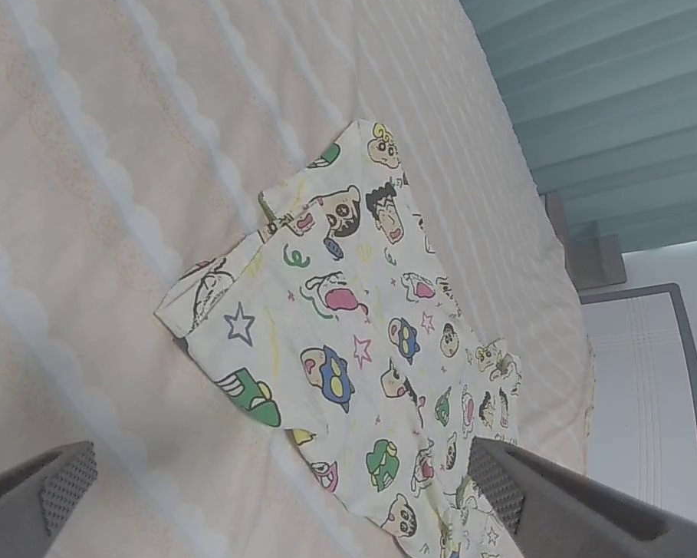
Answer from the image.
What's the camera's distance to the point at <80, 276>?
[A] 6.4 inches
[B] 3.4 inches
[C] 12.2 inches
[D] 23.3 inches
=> A
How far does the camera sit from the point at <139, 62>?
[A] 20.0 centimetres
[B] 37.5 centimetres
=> A
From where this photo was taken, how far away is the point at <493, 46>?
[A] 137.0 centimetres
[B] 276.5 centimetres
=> A
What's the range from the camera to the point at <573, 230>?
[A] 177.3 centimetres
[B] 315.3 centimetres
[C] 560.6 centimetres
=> A
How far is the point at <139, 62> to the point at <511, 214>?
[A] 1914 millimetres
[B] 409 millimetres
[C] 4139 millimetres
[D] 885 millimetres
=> D
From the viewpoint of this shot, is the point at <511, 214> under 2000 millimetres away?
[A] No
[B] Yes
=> B
